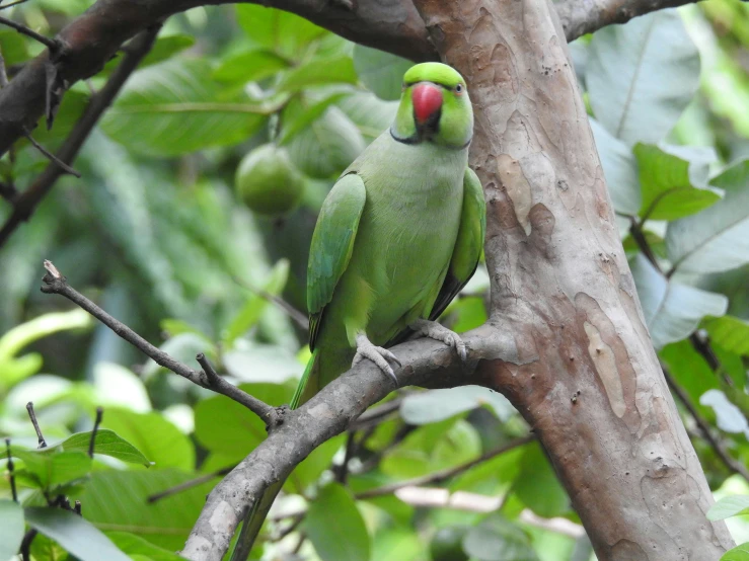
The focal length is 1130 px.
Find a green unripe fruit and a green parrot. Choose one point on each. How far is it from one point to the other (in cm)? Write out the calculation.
Green unripe fruit: pixel (269, 180), depth ≈ 77.4 cm
Green parrot: pixel (392, 241), depth ≈ 62.2 cm
Difference across the image ≈ 9.5 cm
Depth difference = 77.4 - 62.2 = 15.2 cm
Total distance = √(difference across the image² + depth difference²) = √(9.5² + 15.2²) = 17.9 cm
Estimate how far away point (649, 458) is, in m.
0.529
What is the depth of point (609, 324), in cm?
54.8
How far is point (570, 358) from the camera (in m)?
0.552
